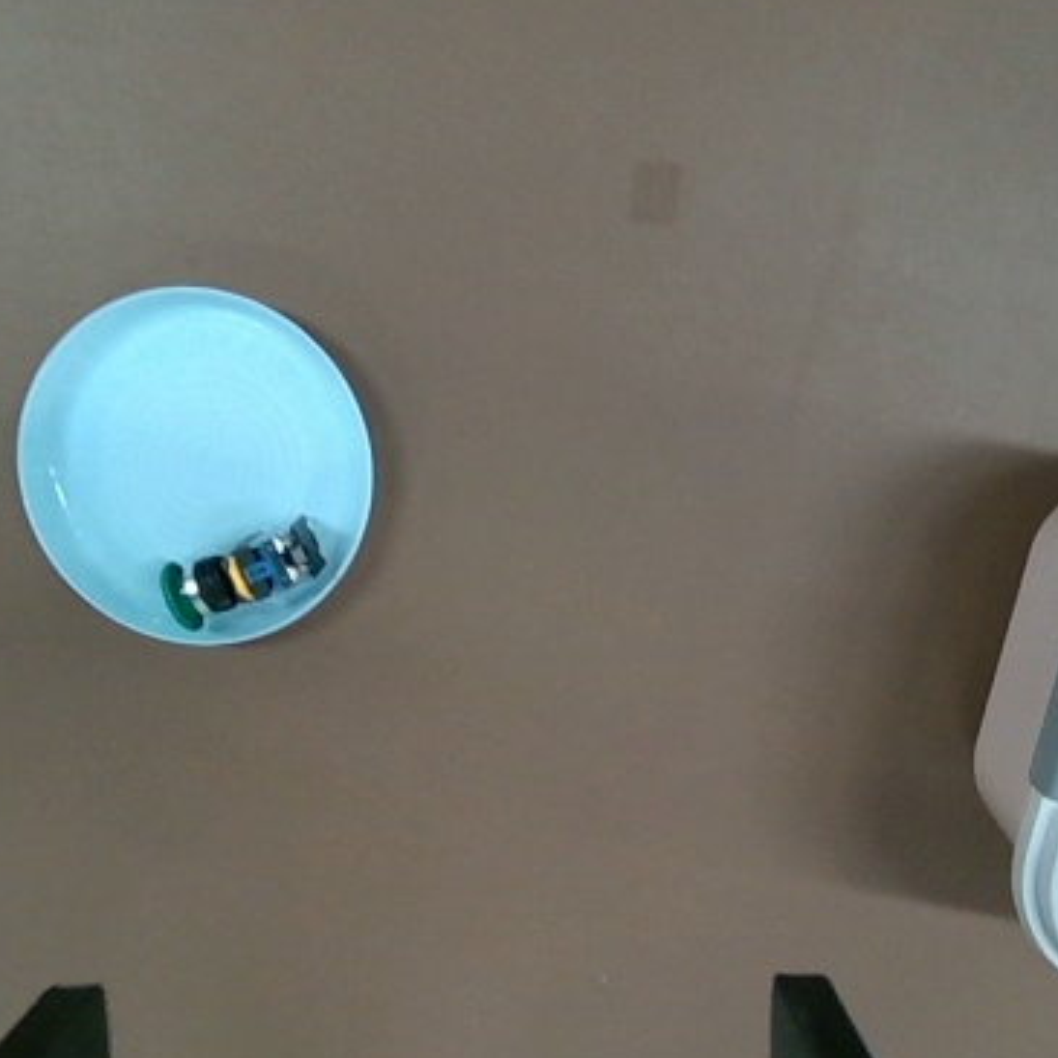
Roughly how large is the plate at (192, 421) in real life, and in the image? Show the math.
Real size ≈ 18.2 cm
Edges: (195, 288), (195, 644)
Size in the image = 644 - 288 = 356 px
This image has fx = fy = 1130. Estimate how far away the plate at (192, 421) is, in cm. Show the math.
Depth = focal length × real size / size in the image = 1130 × 18.2 / 356 = 57.8 cm
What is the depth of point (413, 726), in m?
0.619
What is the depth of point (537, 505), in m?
0.590
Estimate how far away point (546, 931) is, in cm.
64.2
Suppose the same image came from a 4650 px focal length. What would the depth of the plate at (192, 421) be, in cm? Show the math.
Depth = focal length × real size / size in the image = 4650 × 18.2 / 356 = 237.7 cm
